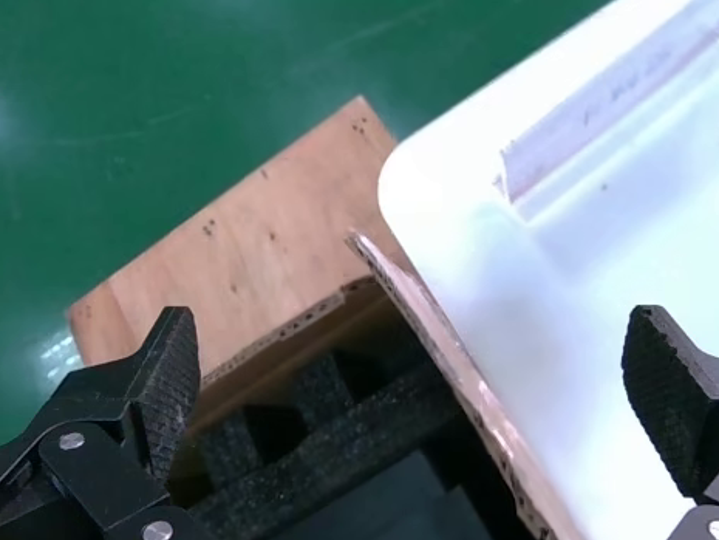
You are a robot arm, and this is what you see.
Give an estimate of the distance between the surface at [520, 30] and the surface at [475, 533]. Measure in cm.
~36.6 centimeters

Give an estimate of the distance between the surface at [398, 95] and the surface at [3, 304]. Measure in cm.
~38.0 centimeters

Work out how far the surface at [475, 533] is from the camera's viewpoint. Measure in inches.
I'd estimate 18.4 inches.

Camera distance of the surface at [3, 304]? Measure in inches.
That's 22.8 inches.

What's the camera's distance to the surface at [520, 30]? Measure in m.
0.501 meters, roughly.

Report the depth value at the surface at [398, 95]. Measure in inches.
Approximately 20.4 inches.

